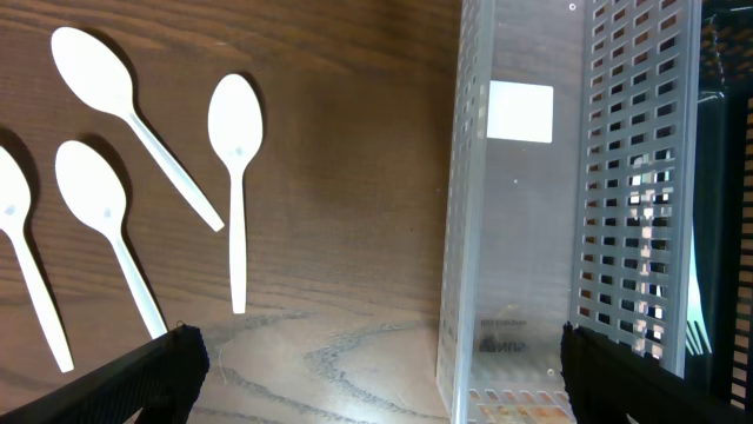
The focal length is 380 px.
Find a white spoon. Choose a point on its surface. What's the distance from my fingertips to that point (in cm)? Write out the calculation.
Where the fingertips would meet: at (374, 347), depth ≈ 9.5 cm
White spoon: at (237, 131), depth ≈ 27.7 cm
Ahead = object depth - fingertip depth = 27.7 - 9.5 = 18.2 cm
Right of the fingertips ≈ -10.2 cm
Down from the fingertips ≈ -9.2 cm
Straight-line distance = sqrt(ahead^2 + right^2 + down^2) = sqrt(18.2^2 + (-10.2)^2 + (-9.2)^2) = 22.8 cm
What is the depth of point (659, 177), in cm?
23.5
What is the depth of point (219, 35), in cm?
28.0
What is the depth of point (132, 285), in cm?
26.9
